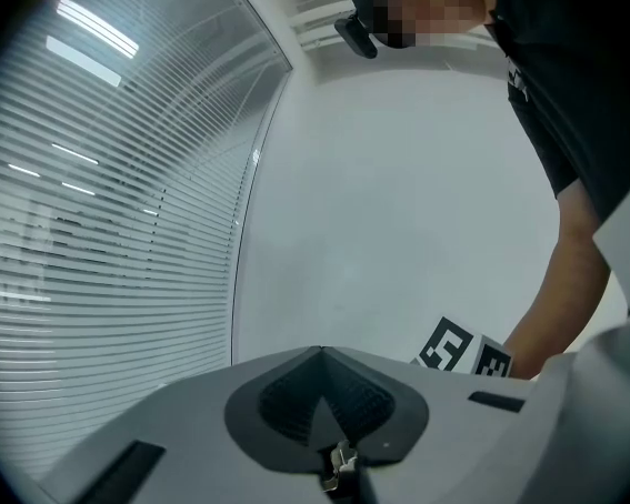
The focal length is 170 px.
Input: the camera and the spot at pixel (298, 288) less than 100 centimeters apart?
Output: yep
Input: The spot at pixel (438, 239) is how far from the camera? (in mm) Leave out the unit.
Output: 464
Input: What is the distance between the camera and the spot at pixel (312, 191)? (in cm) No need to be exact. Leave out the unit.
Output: 66
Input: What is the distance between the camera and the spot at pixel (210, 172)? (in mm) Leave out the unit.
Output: 525
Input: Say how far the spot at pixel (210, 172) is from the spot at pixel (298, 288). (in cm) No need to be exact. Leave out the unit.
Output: 52
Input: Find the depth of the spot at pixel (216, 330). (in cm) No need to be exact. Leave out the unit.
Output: 54
